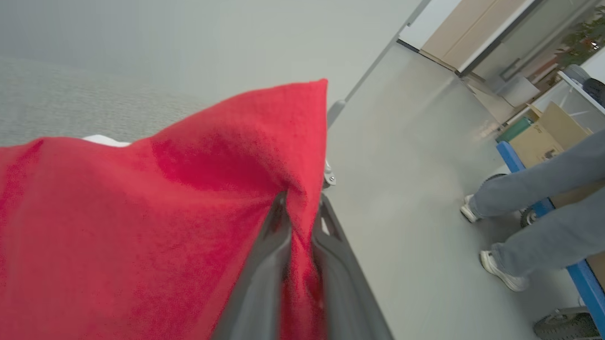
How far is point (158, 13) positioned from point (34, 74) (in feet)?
0.98

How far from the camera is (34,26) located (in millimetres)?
419

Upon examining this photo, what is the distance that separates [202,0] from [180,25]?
0.201ft

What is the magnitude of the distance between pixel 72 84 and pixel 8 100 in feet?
0.20

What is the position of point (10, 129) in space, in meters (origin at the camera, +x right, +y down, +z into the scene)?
(-0.230, -0.032, 0.199)

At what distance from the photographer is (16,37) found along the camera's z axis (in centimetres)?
41.9

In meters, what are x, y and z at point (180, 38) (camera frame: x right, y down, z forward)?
(-0.237, -0.257, 0.528)

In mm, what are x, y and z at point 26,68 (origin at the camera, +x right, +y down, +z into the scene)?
(-269, -99, 248)

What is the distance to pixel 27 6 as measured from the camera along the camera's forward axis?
0.40m

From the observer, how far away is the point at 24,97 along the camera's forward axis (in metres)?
0.22

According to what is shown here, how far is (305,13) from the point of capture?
583 millimetres

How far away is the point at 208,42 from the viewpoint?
0.55m

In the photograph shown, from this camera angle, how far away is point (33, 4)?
398 millimetres

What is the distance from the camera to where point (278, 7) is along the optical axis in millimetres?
553

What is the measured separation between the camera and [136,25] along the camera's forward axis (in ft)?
1.58
